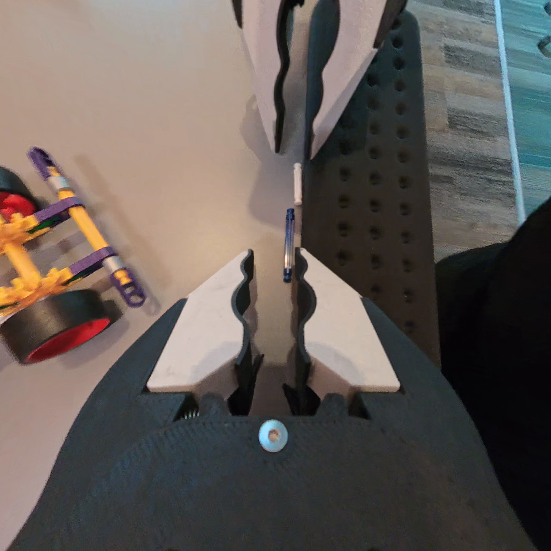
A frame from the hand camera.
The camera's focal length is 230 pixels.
> If you measured from the camera, would point <533, 479> or point <385, 45> be closer? Reply in plain English.
It's point <533, 479>.
> If you measured from the camera, would point <234, 5> or point <358, 88> be closer? Reply in plain English.
It's point <234, 5>.
> If you measured from the camera, would point <114, 192> or point <427, 81> be closer? Reply in plain English.
It's point <114, 192>.
> Let me know the depth of point <331, 30>. Report lengths in cm. Reply in plain English.
About 19.0 cm.
